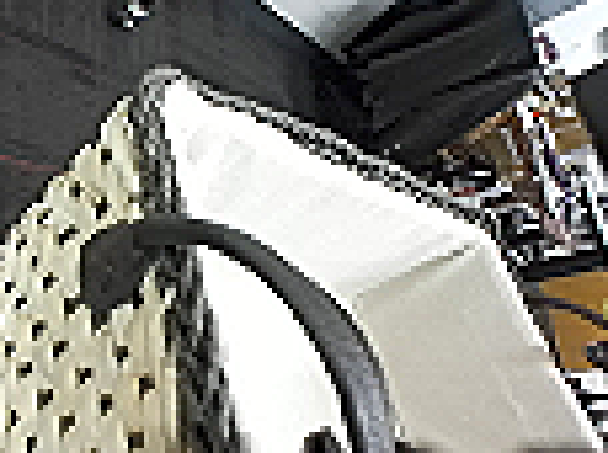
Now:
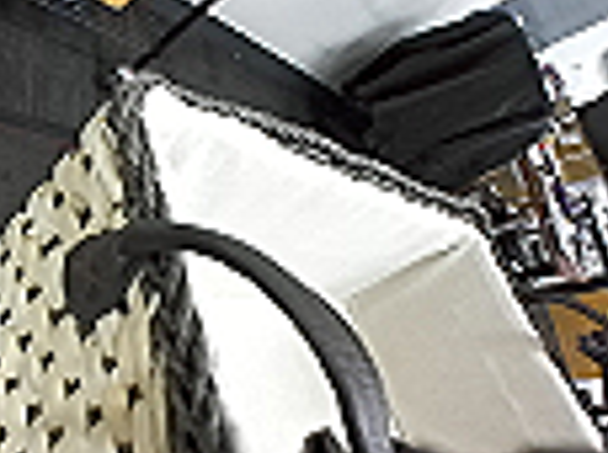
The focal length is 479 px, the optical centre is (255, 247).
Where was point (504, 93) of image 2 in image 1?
[494, 47]
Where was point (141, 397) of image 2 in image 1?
moved
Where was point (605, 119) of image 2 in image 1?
[597, 91]
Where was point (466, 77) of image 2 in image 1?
[459, 33]
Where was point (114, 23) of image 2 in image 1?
out of view
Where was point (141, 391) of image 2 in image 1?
moved
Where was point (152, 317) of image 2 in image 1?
moved
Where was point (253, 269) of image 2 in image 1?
on the gripper
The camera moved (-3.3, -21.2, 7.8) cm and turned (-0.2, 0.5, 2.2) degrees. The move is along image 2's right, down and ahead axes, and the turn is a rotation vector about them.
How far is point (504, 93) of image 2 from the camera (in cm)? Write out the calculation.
In image 1: (494, 47)
Lens distortion: small
Without the rotation = (494, 47) rotated by (0.2, -0.5, -2.2) degrees = (481, 37)
Parallax in y = 37 - 93 = -56 px
Pixels from centre = 37 - 247 = -210 px
Depth = (focal length * move down - pixels from centre * move ahead) / parallax = (479 * (-21.2) - (-210) * 7.8) / (-56) = (-10154.8 - (-1638)) / (-56) = -8516.8 / (-56) = 152.1 cm
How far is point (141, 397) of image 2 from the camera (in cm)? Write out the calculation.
In image 1: it moved, so can't triangulate
Depth by eye ≈ 17.2 cm
